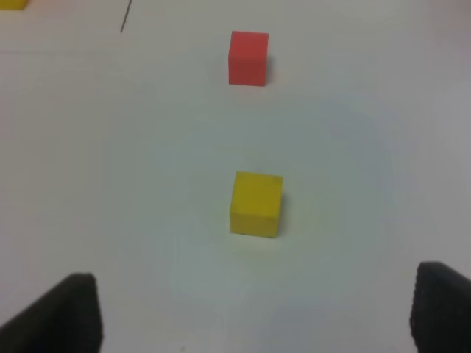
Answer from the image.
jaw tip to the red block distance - 393 millimeters
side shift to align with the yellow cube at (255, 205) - Right: 14 millimeters
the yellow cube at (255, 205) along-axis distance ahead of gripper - 226 millimeters
